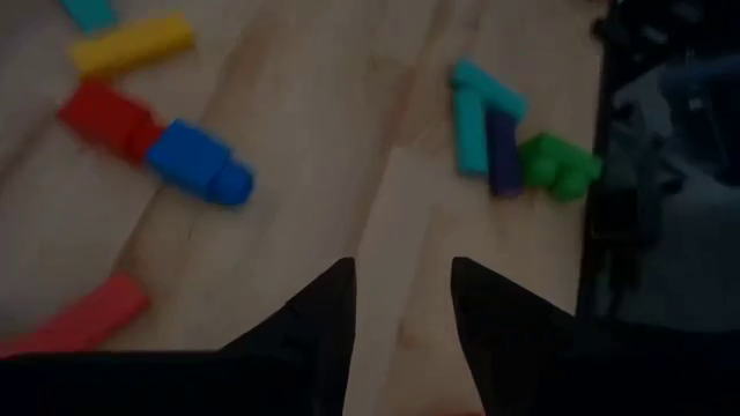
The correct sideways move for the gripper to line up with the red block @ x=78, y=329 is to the left.
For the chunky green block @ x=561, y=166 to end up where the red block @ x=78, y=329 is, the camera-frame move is 32 centimetres left, 10 centimetres down and 12 centimetres back.
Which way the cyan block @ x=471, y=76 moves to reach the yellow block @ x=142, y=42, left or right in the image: left.
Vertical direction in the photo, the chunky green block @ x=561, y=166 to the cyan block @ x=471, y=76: up.
